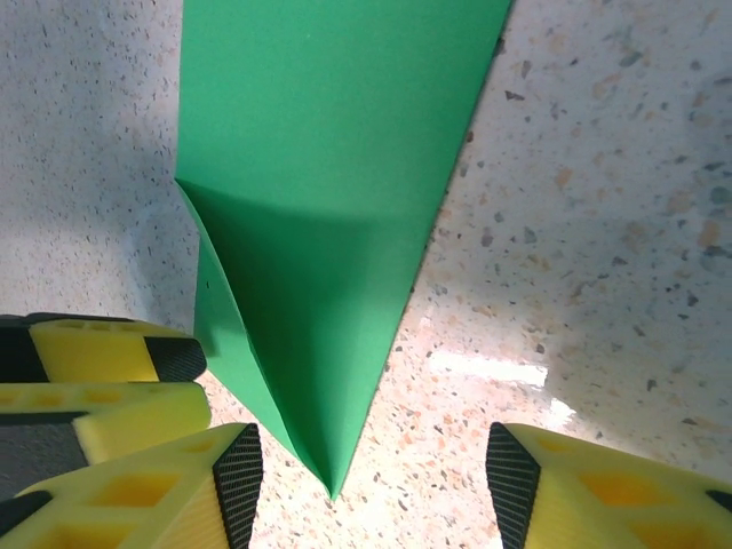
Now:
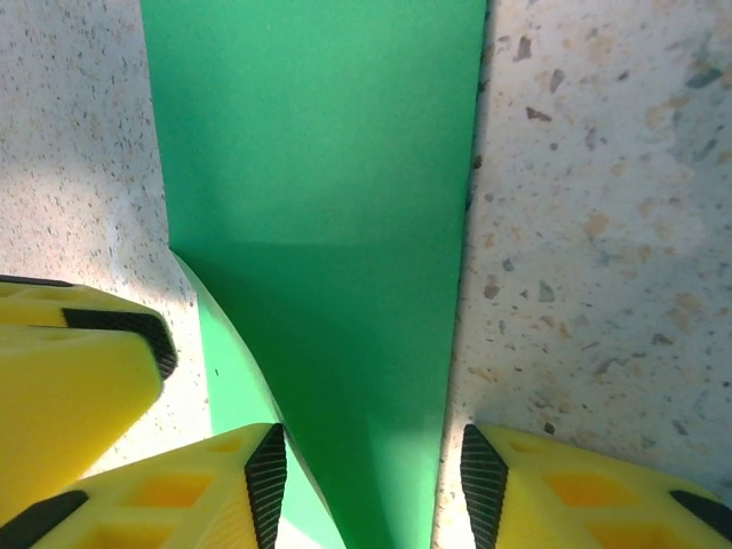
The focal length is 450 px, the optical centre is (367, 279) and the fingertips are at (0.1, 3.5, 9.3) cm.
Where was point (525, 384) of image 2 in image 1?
[518, 314]
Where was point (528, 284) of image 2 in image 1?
[516, 230]
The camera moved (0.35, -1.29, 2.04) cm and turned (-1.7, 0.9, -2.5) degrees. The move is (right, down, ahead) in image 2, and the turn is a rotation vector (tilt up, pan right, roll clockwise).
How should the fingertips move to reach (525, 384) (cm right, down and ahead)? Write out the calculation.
In image 1: (518, 314)
Lens distortion: small
Corrected for the turn = (518, 314) rotated by (1.7, -0.9, 2.5) degrees = (509, 307)
Disparity in y = 307 − 384 = -77 px
Pixels from centre = 307 − 279 = 28 px
Depth = (focal length × move down − pixels from centre × move ahead) ÷ disparity = (450 × (-1.29) − 28 × 2.04) ÷ (-77) = (-580.5 − 57.12) ÷ (-77) = -637.62 ÷ (-77) = 8.3 cm
Right of the camera = (x − centre x) × depth ÷ focal length = (525 − 367) × 8.3 ÷ 450 = 2.9 cm
Down from the camera = (y − centre y) × depth ÷ focal length = (384 − 279) × 8.3 ÷ 450 = 1.9 cm
Offset = (right, down, depth) − fingertips = (2.9, 1.9, 8.3) − (0.1, 3.5, 9.3) = (2.8, -1.6, -1.0) cm
Between the fingers? maybe
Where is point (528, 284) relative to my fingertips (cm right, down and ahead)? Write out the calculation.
In image 1: (516, 230)
Lens distortion: small
Corrected for the turn = (516, 230) rotated by (1.7, -0.9, 2.5) degrees = (511, 223)
Disparity in y = 223 − 284 = -61 px
Pixels from centre = 223 − 279 = -56 px
Depth = (focal length × move down − pixels from centre × move ahead) ÷ disparity = (450 × (-1.29) − (-56) × 2.04) ÷ (-61) = (-580.5 − (-114.24)) ÷ (-61) = -466.26 ÷ (-61) = 7.6 cm
Right of the camera = (x − centre x) × depth ÷ focal length = (528 − 367) × 7.6 ÷ 450 = 2.7 cm
Down from the camera = (y − centre y) × depth ÷ focal length = (284 − 279) × 7.6 ÷ 450 = 0.1 cm
Offset = (right, down, depth) − fingertips = (2.7, 0.1, 7.6) − (0.1, 3.5, 9.3) = (2.6, -3.4, -1.7) cm
Between the fingers? no
